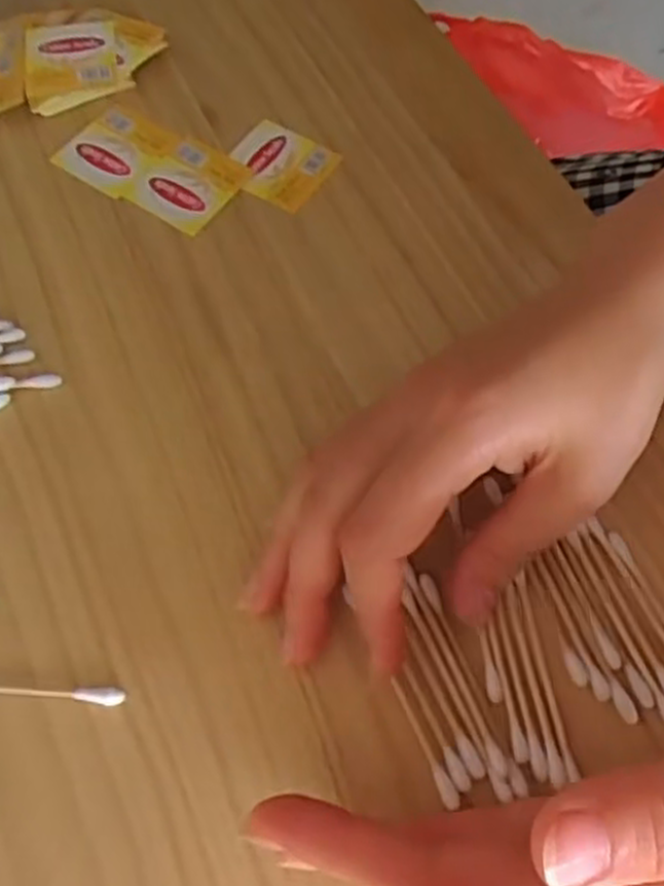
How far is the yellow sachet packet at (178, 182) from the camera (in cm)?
35.4
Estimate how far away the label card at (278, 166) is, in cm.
36.1
